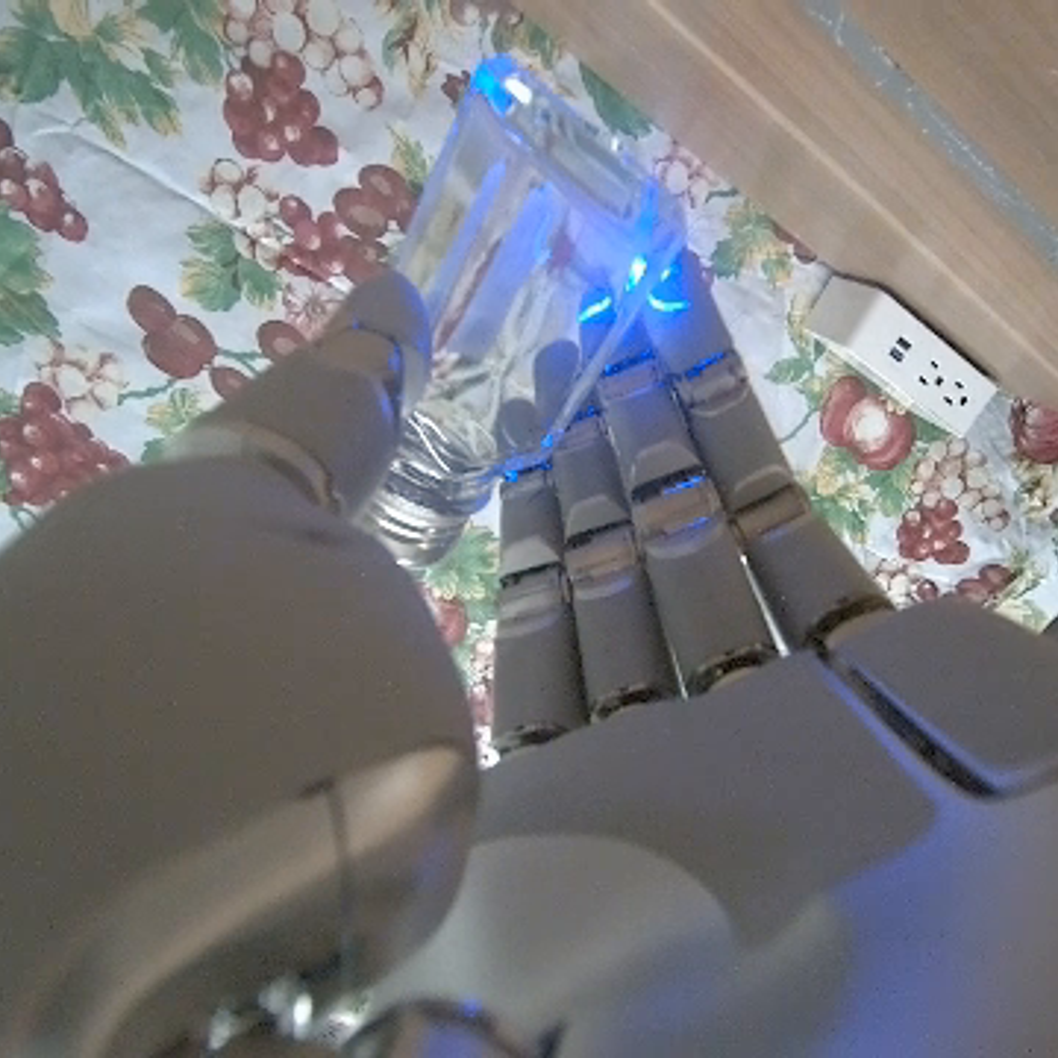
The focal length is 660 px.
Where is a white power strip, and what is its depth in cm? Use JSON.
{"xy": [862, 321], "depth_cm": 46.7}
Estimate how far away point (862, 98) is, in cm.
23.9
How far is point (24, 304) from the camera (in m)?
0.408
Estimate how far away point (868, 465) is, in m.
0.591
